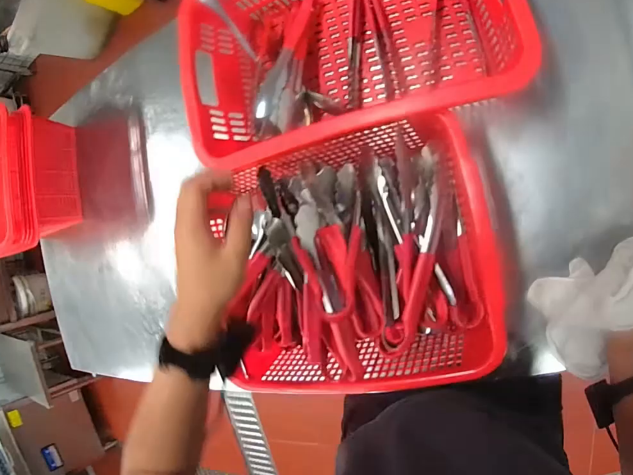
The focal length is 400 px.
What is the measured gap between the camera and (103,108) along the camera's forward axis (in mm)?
889

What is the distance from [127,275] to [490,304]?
0.799 meters

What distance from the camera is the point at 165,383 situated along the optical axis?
34.0cm

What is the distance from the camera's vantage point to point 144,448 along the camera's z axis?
333mm

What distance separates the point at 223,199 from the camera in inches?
24.59

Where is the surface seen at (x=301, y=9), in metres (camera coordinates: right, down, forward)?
(-0.028, -0.362, 0.554)

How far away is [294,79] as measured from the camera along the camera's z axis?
0.545 meters

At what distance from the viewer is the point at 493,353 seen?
0.420m

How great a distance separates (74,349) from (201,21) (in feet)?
3.484

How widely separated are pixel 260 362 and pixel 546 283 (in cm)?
43.8

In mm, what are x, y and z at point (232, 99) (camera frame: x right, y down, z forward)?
(-137, -220, 596)

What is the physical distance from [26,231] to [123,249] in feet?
0.849

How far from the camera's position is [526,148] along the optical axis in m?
0.478

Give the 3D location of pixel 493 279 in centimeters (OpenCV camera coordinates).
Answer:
(20.3, 5.0, 42.0)

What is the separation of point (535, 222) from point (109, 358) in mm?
1078

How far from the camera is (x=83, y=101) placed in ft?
3.010

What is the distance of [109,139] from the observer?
879 mm
